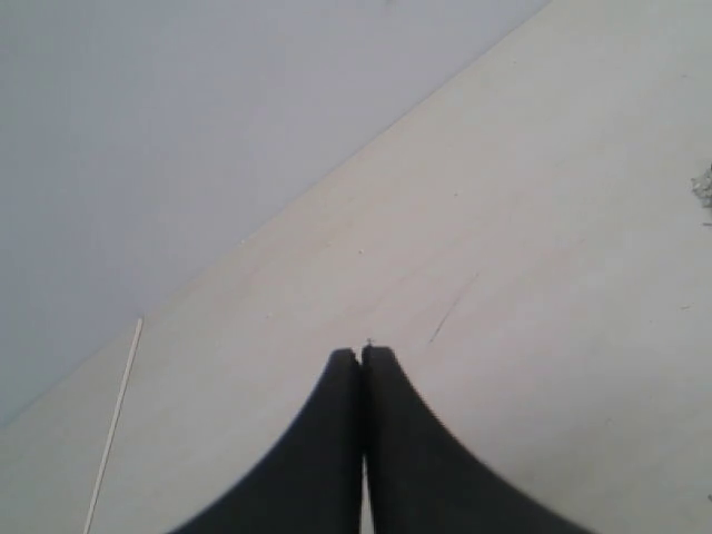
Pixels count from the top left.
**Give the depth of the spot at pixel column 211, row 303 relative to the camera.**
Approximately 638 mm.

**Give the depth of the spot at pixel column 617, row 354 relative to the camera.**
Approximately 288 mm.

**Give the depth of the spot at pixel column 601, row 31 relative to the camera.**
Approximately 522 mm.

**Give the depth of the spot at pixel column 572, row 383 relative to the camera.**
Approximately 293 mm.

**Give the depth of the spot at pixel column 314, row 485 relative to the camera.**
Approximately 69 mm.

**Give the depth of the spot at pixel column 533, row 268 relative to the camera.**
Approximately 366 mm.

